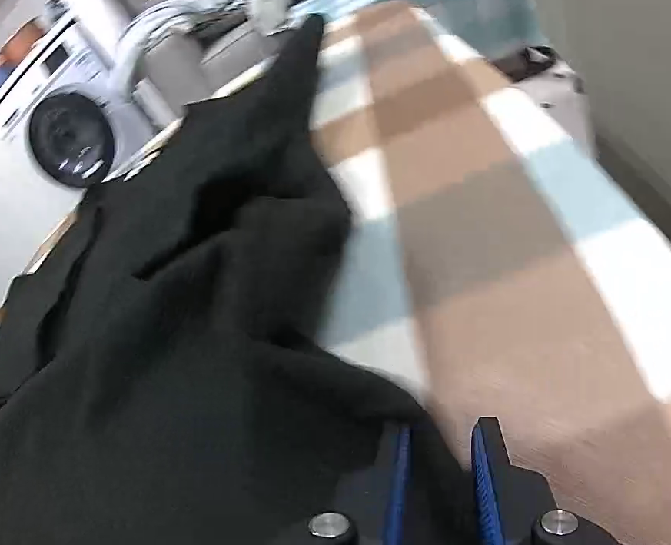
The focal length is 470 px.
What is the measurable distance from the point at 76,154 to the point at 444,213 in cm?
223.3

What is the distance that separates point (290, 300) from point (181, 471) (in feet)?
0.286

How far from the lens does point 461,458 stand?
134 millimetres

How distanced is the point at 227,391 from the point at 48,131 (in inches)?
87.53

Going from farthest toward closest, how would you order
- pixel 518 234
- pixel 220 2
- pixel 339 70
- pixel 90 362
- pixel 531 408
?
pixel 220 2, pixel 339 70, pixel 90 362, pixel 518 234, pixel 531 408

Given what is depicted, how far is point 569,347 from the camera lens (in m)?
0.140

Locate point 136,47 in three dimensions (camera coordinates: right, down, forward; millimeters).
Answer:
(-808, -875, 1565)

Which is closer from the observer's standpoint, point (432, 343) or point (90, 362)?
point (432, 343)

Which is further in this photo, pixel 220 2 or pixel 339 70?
pixel 220 2

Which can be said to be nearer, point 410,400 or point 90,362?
point 410,400

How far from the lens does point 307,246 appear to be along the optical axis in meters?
0.217

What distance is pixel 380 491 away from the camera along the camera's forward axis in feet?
0.279

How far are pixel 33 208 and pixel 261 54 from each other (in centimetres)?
151.1

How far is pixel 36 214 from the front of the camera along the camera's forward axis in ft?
7.172

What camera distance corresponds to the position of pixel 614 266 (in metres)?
0.150

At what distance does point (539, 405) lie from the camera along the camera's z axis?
0.133 meters

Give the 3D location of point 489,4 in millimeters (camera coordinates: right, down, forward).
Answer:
(337, -668, 969)

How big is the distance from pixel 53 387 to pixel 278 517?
203 millimetres

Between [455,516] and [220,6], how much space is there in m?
1.961

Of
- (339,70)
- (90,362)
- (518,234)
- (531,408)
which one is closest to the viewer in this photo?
(531,408)

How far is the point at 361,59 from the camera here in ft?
1.348

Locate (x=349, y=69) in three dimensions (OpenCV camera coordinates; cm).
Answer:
(0.6, -18.7, 40.6)

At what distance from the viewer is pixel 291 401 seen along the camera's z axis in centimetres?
16.8
